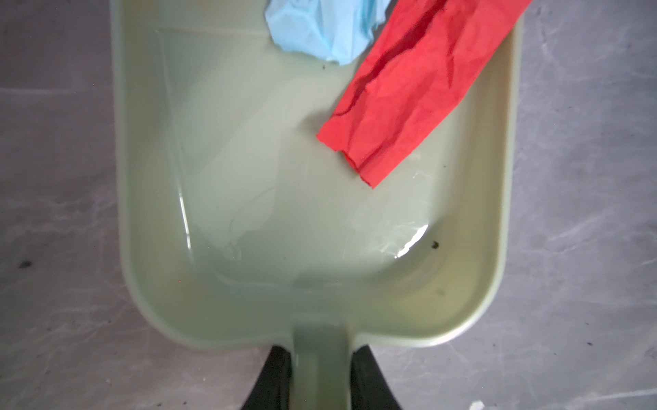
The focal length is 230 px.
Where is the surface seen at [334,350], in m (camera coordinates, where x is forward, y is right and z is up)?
(0.076, 0.005, -0.046)

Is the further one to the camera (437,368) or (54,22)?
(437,368)

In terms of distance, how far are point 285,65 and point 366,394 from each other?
4.00 inches

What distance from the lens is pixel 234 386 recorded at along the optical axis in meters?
0.11

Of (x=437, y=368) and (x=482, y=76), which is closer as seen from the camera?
(x=482, y=76)

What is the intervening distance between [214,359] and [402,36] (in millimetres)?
147

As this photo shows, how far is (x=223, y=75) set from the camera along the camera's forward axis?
8.3cm

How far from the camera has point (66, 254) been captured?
0.300 ft

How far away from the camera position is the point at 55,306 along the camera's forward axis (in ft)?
0.31

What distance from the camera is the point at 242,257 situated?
9.4 cm

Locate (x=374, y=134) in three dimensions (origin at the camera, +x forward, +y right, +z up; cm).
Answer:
(8.3, 1.9, 2.2)

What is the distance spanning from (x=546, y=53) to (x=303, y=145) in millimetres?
105

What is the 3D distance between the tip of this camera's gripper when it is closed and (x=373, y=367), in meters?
0.03

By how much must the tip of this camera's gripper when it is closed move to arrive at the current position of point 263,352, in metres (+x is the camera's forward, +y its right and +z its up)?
(0.012, -0.026, -0.014)

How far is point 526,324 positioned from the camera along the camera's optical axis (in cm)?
11.6

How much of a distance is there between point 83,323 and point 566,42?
0.23 meters

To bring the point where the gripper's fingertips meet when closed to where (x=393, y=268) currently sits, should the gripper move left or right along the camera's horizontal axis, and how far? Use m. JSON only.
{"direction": "right", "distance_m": 0.032}

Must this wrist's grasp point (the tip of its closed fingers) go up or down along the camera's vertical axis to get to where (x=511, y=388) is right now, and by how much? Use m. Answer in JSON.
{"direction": "down", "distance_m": 0.043}

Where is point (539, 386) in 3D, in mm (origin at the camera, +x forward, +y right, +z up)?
(124, 118, -94)

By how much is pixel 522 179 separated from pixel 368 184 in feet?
0.24

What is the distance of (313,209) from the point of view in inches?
3.69

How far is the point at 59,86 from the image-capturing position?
0.08 meters

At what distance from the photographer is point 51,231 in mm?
89

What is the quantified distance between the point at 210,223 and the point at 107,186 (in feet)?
0.13
